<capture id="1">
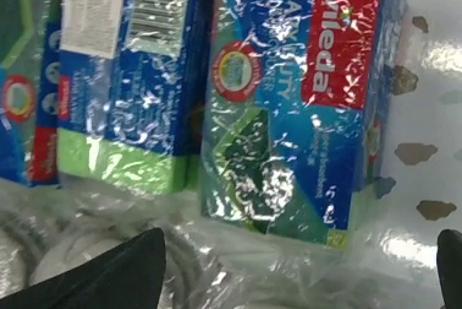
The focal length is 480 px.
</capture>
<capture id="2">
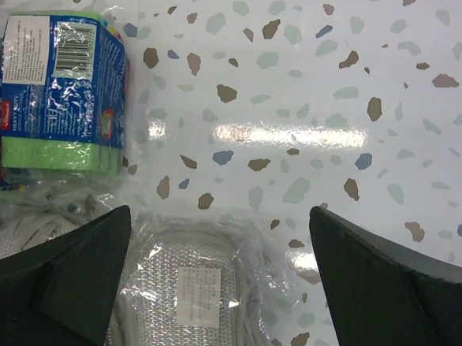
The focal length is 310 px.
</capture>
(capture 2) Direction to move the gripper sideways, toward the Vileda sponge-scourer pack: left.
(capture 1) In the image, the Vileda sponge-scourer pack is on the right.
